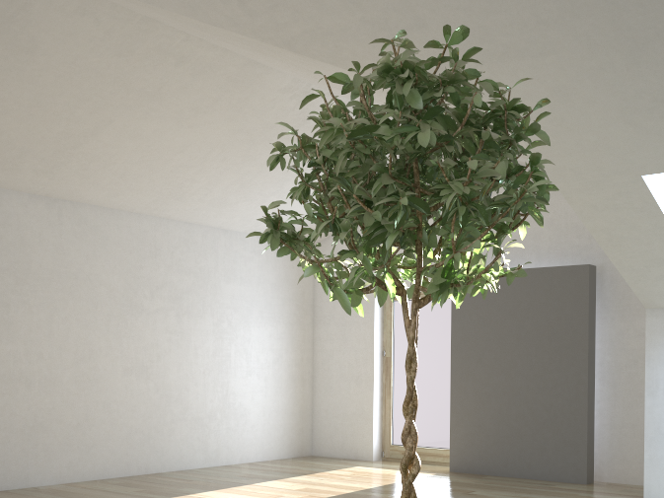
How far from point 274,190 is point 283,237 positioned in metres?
7.53

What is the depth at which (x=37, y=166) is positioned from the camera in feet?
26.2

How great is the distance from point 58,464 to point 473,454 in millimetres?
4386

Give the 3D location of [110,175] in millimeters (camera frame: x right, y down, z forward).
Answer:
(-2108, -689, 8488)

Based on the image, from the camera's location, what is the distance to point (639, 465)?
8660 millimetres

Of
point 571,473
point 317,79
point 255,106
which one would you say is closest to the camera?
point 317,79

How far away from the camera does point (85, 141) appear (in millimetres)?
7852

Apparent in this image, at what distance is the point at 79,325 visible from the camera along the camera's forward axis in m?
8.64

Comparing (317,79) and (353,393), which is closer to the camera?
(317,79)

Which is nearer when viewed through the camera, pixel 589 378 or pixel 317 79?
pixel 317 79

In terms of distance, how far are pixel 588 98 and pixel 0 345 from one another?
18.1ft

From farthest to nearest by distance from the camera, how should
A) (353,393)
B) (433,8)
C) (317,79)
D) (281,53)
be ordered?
1. (353,393)
2. (317,79)
3. (281,53)
4. (433,8)

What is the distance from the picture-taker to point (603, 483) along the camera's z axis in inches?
344

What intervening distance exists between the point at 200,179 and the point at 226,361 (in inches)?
89.9

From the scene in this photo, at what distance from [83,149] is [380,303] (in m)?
6.08

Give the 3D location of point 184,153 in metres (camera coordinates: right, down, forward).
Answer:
(-1.41, -0.89, 8.53)

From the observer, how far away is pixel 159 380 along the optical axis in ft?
30.8

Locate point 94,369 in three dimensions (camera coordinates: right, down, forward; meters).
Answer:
(-2.39, 1.21, 8.73)

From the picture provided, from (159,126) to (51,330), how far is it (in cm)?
223

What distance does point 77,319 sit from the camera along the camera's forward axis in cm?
864

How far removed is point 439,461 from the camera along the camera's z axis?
10.3 meters

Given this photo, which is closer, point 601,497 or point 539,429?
point 601,497

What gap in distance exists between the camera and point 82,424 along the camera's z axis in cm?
855
